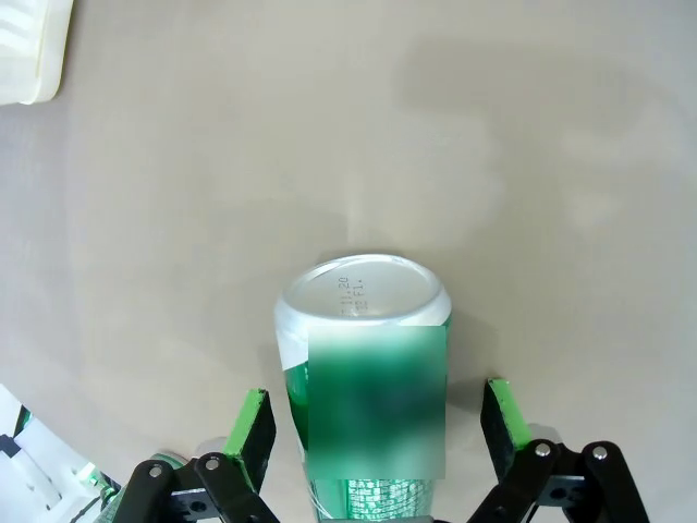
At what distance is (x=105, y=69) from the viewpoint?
0.471 ft

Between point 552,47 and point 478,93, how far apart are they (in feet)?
0.099

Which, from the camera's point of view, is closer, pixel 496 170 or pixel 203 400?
pixel 496 170

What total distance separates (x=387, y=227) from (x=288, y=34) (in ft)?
0.255

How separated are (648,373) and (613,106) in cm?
10.5

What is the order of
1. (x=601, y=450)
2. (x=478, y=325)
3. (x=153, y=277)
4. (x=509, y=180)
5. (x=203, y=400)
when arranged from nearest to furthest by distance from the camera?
1. (x=601, y=450)
2. (x=509, y=180)
3. (x=478, y=325)
4. (x=153, y=277)
5. (x=203, y=400)

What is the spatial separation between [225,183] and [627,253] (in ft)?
0.499

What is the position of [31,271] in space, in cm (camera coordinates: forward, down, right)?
(21.6, 0.1, -22.9)

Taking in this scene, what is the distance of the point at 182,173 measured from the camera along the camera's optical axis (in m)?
0.151

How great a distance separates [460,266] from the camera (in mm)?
133

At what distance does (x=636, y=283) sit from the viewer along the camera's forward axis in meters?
0.115

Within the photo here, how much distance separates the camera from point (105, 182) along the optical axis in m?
0.166

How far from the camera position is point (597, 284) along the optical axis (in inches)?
4.72

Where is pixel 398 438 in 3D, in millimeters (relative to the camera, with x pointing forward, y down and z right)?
(110, 51, 15)

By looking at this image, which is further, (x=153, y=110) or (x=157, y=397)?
(x=157, y=397)

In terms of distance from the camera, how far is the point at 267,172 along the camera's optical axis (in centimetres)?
14.0

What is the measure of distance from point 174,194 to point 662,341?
0.694ft

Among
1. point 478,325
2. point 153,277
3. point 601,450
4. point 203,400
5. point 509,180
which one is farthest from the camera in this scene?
point 203,400

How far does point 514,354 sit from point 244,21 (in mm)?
161

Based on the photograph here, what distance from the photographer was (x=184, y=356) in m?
0.190

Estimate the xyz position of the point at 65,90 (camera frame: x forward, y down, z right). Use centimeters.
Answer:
(15.4, -9.6, -15.1)

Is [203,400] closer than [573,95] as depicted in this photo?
No

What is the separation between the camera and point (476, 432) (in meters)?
0.156
